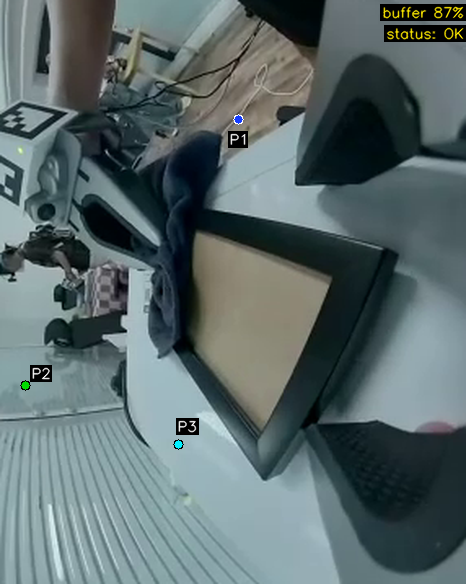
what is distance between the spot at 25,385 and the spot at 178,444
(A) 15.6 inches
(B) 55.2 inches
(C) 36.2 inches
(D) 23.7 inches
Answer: (C)
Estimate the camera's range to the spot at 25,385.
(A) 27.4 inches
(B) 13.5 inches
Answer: (A)
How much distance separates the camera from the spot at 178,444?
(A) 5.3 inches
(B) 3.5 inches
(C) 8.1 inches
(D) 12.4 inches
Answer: (C)
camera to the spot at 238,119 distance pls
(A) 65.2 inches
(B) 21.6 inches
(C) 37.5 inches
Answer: (A)
